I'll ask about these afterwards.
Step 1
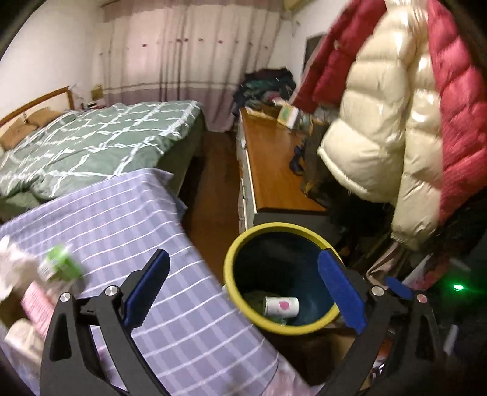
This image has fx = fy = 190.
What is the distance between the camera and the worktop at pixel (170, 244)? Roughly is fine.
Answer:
Around 26 cm.
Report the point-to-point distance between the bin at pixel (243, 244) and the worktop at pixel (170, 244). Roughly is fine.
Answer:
Around 15 cm.
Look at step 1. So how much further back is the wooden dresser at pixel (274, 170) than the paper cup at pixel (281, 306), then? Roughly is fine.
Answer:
Around 46 cm.
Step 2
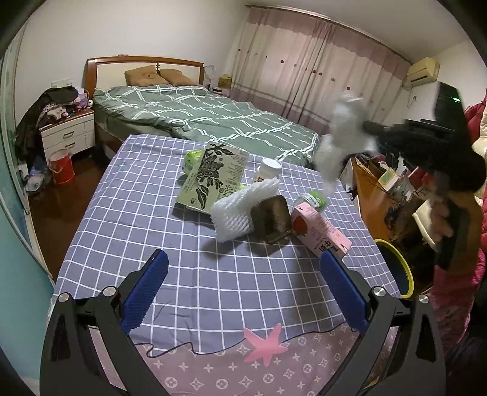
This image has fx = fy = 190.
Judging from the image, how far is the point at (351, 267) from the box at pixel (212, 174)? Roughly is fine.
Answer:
Around 31 cm.
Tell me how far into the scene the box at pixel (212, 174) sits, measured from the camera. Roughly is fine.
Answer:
Around 30 cm.
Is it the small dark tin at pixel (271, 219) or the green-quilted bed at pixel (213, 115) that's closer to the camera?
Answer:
The small dark tin.
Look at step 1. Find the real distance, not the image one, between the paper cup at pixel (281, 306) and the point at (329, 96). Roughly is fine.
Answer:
Around 60 cm.
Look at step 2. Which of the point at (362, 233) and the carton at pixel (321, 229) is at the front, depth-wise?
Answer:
The carton at pixel (321, 229).
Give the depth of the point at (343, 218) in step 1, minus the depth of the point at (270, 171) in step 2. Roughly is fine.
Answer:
10 cm.
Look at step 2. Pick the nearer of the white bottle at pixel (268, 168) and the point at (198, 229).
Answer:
The point at (198, 229).
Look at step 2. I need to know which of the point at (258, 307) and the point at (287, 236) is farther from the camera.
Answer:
The point at (287, 236).
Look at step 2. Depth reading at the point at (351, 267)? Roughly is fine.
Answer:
Around 30 cm.
